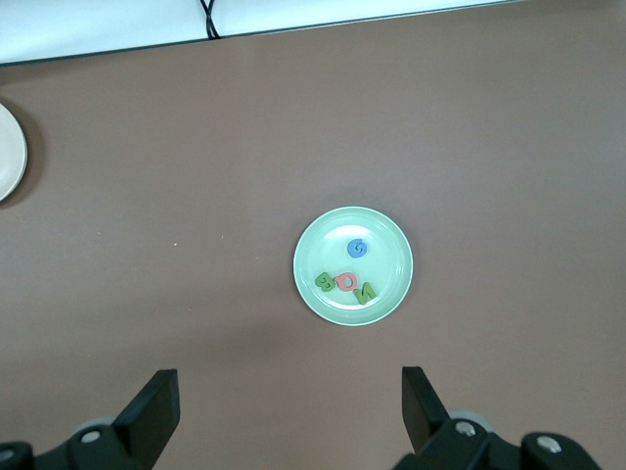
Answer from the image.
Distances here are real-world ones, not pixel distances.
[request] Measure how far the spot at pixel column 124, row 209 and the spot at pixel column 491, row 195 are from each other.
[reply] Approximately 632 mm
[request] In this picture, how far from the camera is the spot at pixel column 82, row 280?
[reply] Approximately 652 mm
[request] need distance the spot at pixel column 82, row 280 to the spot at pixel column 402, row 434
[reply] Approximately 616 mm
[request] Let me know the depth of the spot at pixel column 491, row 195.
[reply] Approximately 648 mm
[request] What distance is the spot at pixel column 210, row 445 from the camera at?
[reply] Approximately 655 mm
